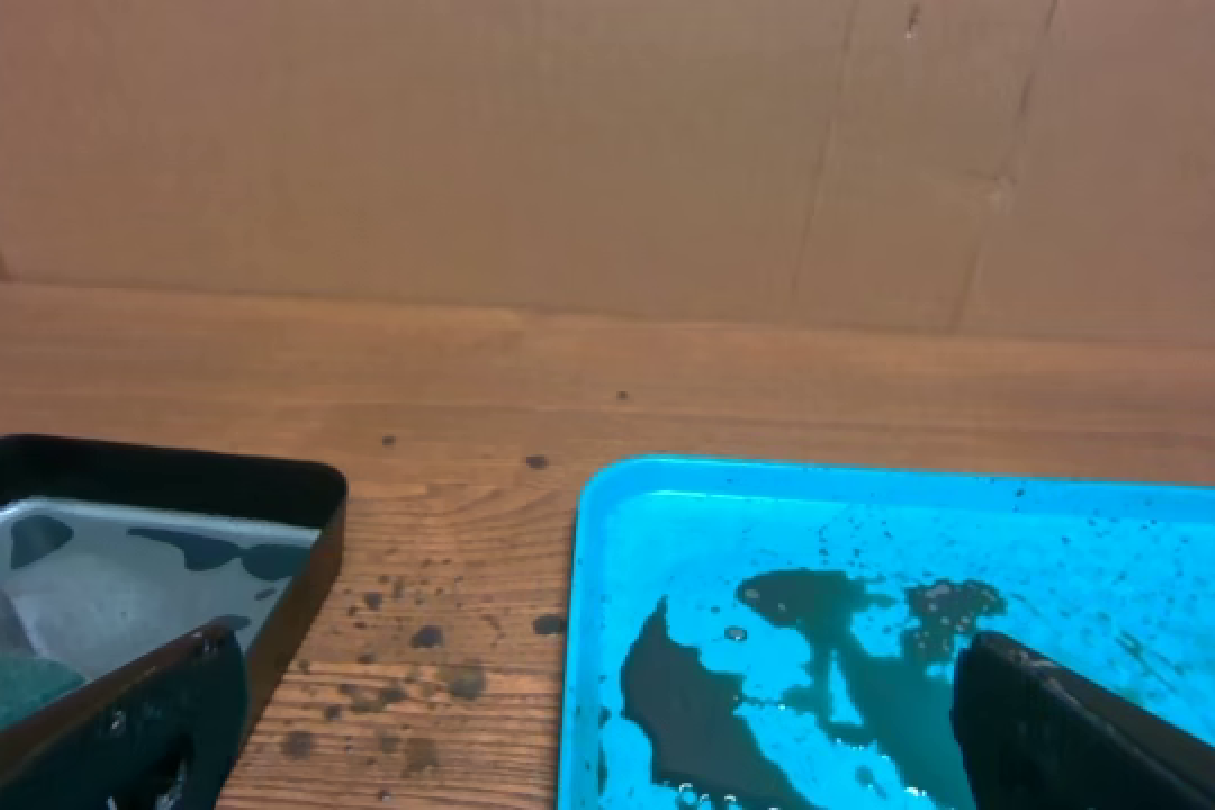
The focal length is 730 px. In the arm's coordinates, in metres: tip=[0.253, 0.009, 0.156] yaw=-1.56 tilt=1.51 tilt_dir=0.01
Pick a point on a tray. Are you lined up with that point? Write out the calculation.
Tray: at (766, 572)
Going straight down, the gripper lands: below the image
Offset right in the image ≈ 0.092 m
Offset up in the image ≈ 0.198 m
Image right, in the arm's axes = (cos(yaw), sin(yaw)) = (cos(-1.56), sin(-1.56)) = (0.011, -1.000)
Image up, in the arm's axes = (-sin(yaw), cos(yaw)) = (1.000, 0.011)
Move = offset right × image right + offset up × image up = 0.092 × (0.011, -1.000) + 0.198 × (1.000, 0.011) = (0.199, -0.090) m
Target = tip + move = (0.253, 0.009) + (0.199, -0.090) = (0.452, -0.081) m
Distance to move = √(0.199² + (-0.090)²) = 0.218 m
Lined up (within 0.02 m)? 0.218 ≥ 0.02, so no
